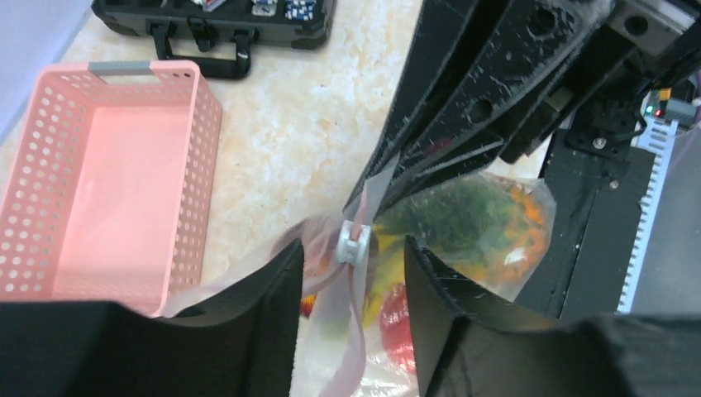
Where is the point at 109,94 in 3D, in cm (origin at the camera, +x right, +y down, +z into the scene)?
(-33.5, -14.1, 47.9)

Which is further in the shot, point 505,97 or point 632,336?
point 505,97

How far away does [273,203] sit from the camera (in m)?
0.454

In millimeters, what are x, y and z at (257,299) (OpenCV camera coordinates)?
(-22, 23, 80)

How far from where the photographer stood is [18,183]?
16.00 inches

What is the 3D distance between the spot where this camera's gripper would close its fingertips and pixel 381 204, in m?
0.021

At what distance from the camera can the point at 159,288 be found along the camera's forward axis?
1.436 feet

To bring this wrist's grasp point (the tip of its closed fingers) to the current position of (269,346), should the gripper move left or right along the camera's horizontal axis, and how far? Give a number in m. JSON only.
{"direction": "left", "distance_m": 0.021}

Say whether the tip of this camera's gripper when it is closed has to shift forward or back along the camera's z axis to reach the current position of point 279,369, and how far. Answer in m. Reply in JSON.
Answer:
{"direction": "back", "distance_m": 0.051}

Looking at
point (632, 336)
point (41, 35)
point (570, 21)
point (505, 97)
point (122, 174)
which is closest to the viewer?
point (632, 336)

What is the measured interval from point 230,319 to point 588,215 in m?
0.459

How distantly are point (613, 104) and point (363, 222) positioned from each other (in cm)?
42.9

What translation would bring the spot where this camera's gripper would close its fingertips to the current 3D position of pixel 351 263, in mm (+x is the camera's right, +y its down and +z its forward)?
(-2, 10, 14)

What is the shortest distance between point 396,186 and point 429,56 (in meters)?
0.053

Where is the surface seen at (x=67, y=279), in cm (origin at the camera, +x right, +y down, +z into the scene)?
(-36.8, 10.2, 45.0)

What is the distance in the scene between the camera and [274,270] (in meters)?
0.104

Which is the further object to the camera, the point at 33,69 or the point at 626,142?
the point at 33,69

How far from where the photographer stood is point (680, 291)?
0.387 meters

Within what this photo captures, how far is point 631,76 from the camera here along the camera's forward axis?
39.5 cm

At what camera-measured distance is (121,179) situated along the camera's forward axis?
479 millimetres

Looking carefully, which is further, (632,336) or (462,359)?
(462,359)

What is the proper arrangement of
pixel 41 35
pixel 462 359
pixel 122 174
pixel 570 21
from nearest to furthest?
pixel 462 359 < pixel 570 21 < pixel 122 174 < pixel 41 35

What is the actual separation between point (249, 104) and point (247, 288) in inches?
17.59

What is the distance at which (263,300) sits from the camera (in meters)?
0.080

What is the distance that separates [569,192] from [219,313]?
0.454 m

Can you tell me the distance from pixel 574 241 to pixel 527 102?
1.131 feet

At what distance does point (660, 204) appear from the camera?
0.411 metres
